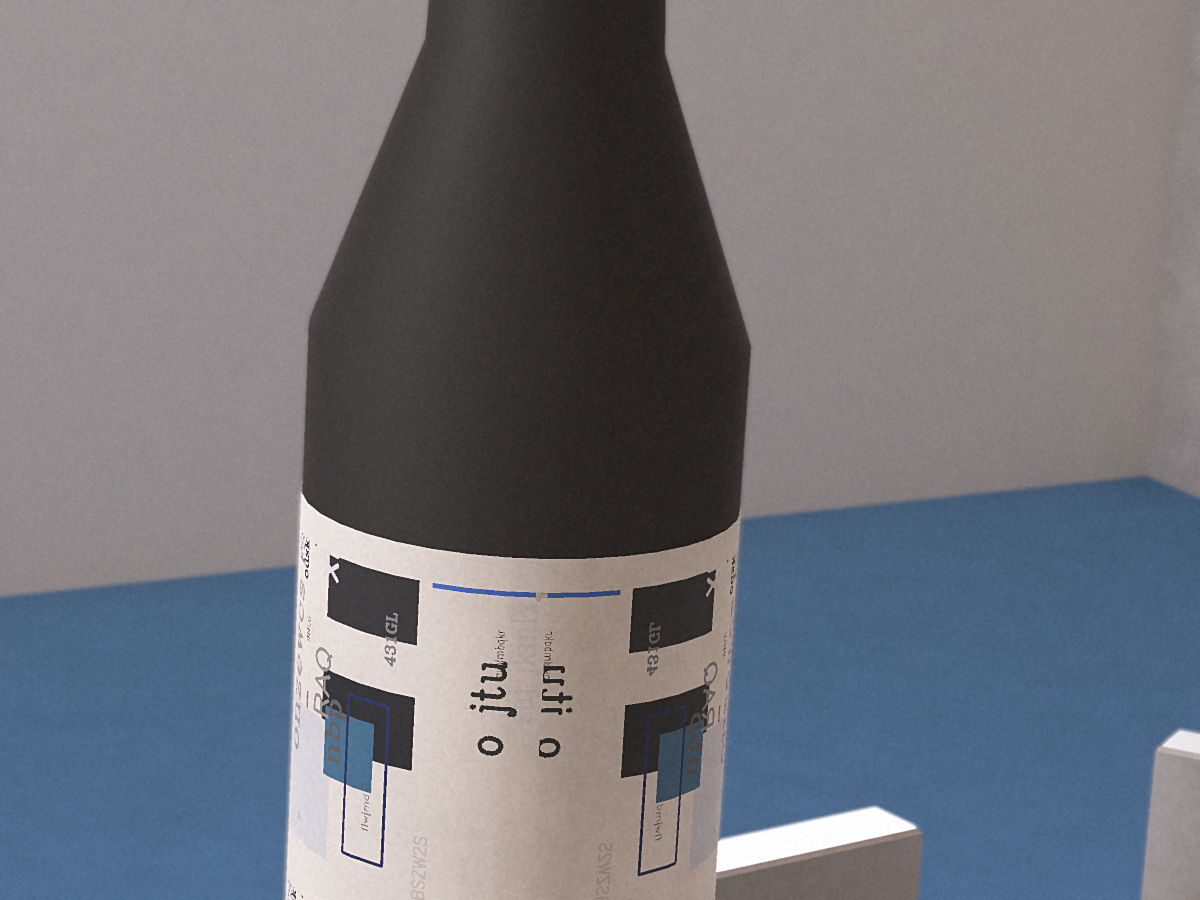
| the point at (340, 402) distance to camera (centimeters) | 52.1 |
| the point at (619, 507) distance to camera (centimeters) | 51.5 |
| the point at (989, 243) distance to camera (centimeters) | 481.4 |
| the point at (377, 528) distance to camera (centimeters) | 52.0 |
| the point at (278, 700) distance to camera (centimeters) | 398.4 |
| the point at (555, 412) distance to camera (centimeters) | 50.9 |
